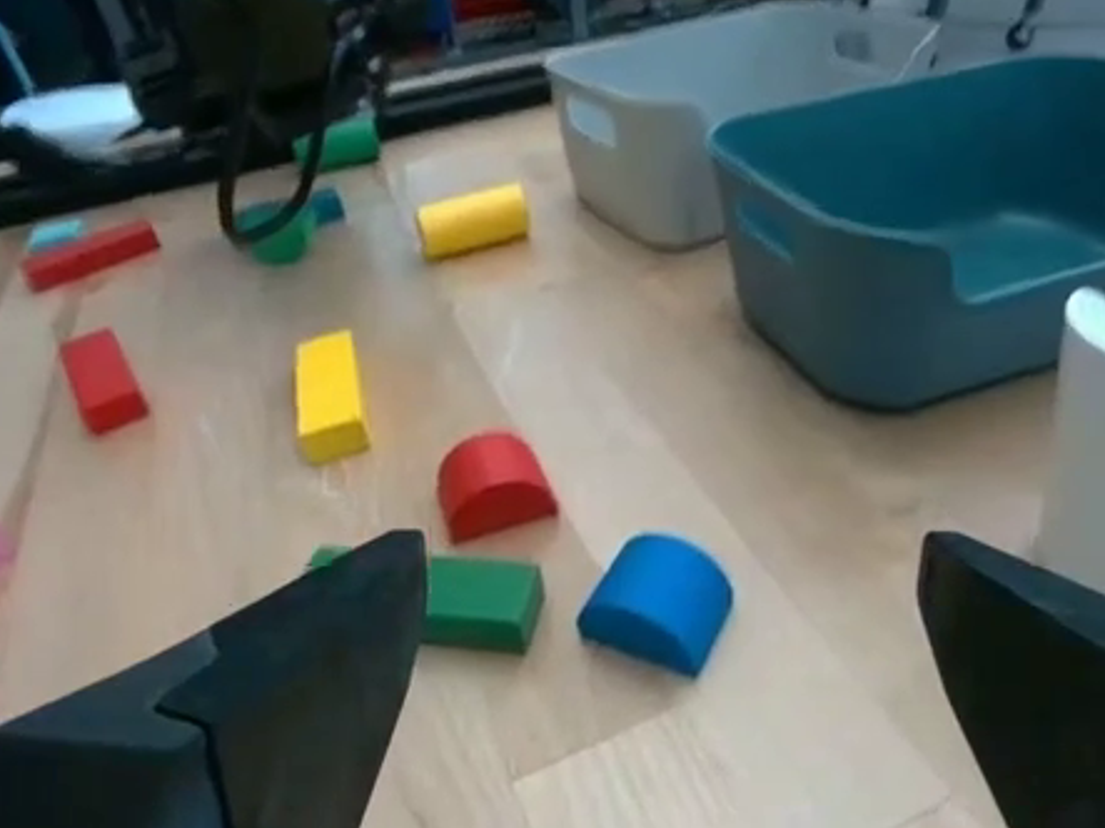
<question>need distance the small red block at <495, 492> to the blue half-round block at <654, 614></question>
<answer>7.5 centimeters</answer>
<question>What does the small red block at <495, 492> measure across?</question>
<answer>3.5 centimeters</answer>
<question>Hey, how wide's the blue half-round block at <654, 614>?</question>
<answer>3.5 centimeters</answer>
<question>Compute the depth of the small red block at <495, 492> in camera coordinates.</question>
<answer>26.5 centimeters</answer>
